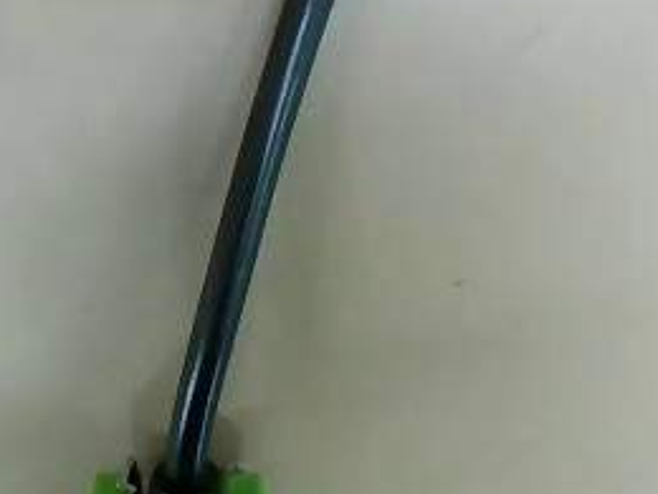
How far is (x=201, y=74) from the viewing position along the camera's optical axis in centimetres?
13.1

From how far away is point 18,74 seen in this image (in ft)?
0.426

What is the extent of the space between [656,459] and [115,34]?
121 mm

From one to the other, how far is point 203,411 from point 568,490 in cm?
7.1

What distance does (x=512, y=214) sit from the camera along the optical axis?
0.466ft

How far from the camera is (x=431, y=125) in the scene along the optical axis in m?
0.136

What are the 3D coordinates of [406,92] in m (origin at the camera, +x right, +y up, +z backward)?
(0.012, 0.022, -0.133)

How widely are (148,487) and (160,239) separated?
48 mm

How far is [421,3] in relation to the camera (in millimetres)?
128

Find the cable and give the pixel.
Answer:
[299, 82]

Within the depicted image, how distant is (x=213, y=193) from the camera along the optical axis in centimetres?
13.9

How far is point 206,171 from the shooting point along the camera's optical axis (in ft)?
0.451

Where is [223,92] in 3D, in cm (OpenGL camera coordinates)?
(-1.5, 2.3, -13.2)

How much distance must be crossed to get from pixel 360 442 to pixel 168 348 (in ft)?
0.123

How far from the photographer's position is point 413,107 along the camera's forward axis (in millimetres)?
134

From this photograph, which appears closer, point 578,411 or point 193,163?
point 193,163

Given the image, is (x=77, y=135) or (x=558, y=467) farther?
(x=558, y=467)

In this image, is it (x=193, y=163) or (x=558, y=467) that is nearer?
(x=193, y=163)
